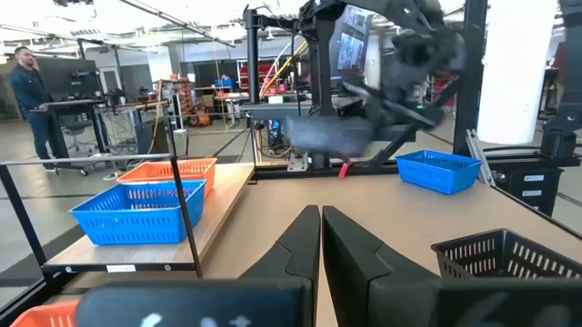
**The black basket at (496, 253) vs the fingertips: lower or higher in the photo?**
Lower

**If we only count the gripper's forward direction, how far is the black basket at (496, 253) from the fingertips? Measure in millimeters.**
About 211 mm

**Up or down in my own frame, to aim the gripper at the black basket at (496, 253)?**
Down

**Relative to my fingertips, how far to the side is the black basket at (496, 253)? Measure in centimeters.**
24.3 cm right

